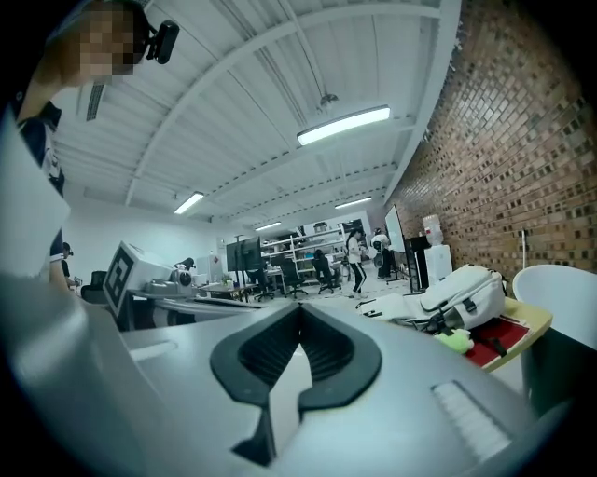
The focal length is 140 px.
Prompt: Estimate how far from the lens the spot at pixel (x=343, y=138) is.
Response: 1.91m

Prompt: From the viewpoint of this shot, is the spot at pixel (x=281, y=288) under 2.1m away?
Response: no

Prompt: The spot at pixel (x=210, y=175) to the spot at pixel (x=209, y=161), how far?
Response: 0.41m

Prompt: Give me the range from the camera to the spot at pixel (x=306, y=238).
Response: 4.46m

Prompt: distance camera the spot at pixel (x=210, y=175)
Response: 2.33m

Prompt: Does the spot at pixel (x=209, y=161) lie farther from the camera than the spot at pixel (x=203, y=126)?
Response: yes

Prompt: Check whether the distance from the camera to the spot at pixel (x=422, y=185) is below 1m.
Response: no

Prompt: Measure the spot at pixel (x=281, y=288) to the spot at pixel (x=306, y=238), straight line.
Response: 1.91m

